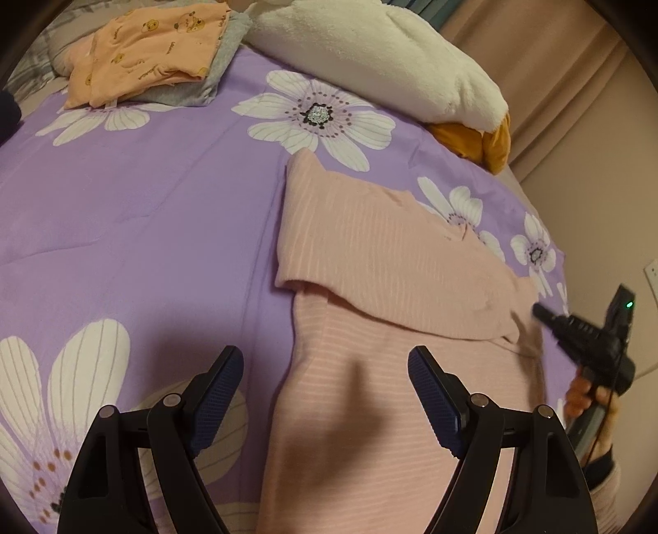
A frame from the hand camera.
What's the z-distance of the purple flowered bedsheet at pixel 144,205 from the camera in inches?
6.0 inches

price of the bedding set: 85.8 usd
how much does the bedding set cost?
the bedding set costs 85.8 usd.

Distance between the purple flowered bedsheet at pixel 144,205 and the point at 327,129 please
In inches, please.
10.9 inches

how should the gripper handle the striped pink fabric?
pinch it gently by an edge and move it slowly so it doesn't stretch or bunch up.

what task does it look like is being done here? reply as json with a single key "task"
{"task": "folding clothes on a bed"}

Along the viewing direction, how far away is the pink ribbed garment at pixel 370,255 in inches?
8.5 inches

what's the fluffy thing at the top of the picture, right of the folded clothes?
a white fluffy blanket

